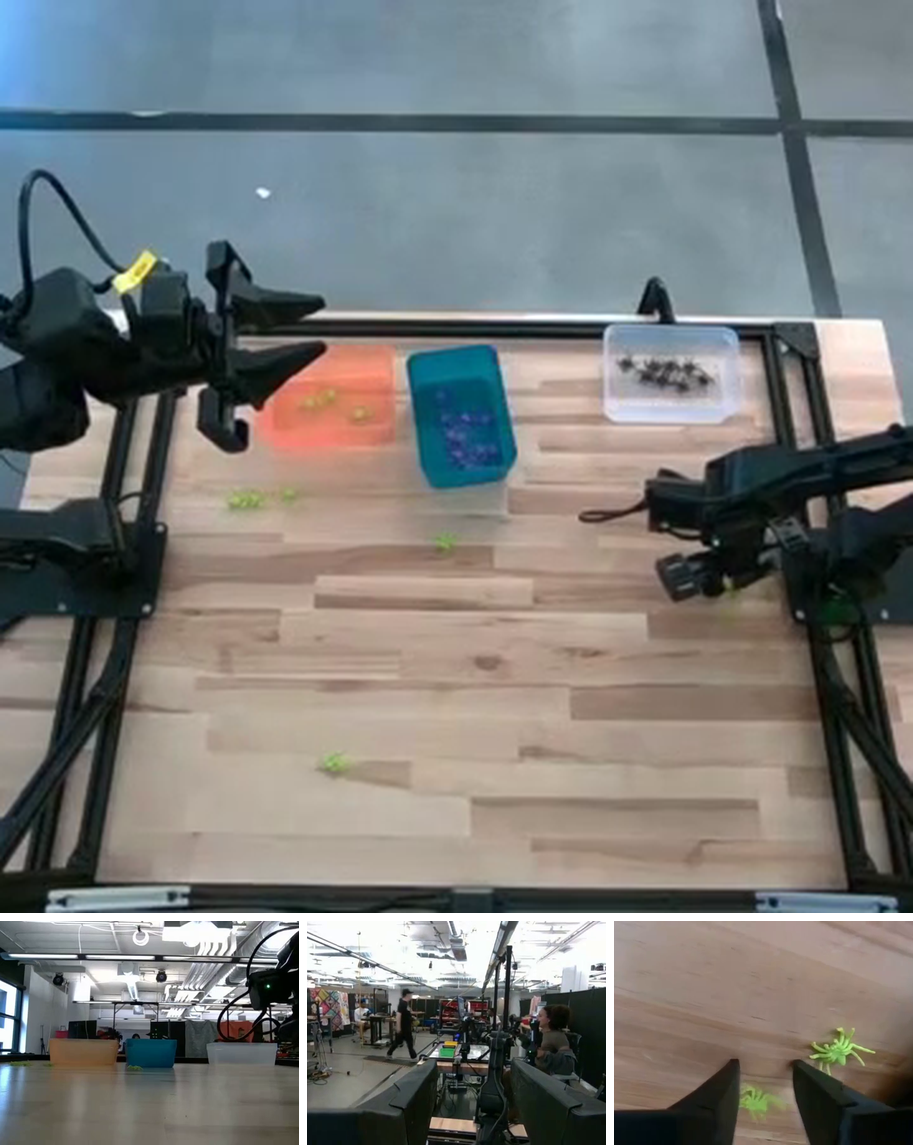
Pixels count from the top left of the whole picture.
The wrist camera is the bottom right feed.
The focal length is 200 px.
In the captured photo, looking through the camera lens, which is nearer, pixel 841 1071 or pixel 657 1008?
pixel 657 1008

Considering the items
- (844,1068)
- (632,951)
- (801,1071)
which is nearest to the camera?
(632,951)

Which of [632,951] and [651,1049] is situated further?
[651,1049]

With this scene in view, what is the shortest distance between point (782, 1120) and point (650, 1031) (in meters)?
0.10

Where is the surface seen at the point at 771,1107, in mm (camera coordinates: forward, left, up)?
(129, -5, -48)

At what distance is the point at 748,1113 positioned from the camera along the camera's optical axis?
0.13 m

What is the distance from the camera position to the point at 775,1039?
9.9 cm

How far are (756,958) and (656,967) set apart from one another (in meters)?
0.04

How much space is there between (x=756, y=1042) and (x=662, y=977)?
0.05 metres

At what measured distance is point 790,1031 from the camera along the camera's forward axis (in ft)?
0.32

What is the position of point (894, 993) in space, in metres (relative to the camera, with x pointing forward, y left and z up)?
(0.092, -0.057, 0.017)

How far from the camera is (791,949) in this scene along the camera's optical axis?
7.6 cm

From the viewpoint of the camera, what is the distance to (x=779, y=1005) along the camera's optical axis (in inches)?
3.48

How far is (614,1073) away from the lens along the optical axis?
100 millimetres

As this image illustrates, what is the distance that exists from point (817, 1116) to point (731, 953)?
0.224 feet

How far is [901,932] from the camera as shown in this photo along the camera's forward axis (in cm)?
7.7

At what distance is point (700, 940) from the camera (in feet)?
0.23

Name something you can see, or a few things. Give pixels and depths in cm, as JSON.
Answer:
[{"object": "yellow-green spider", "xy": [756, 1101], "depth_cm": 12.5}]
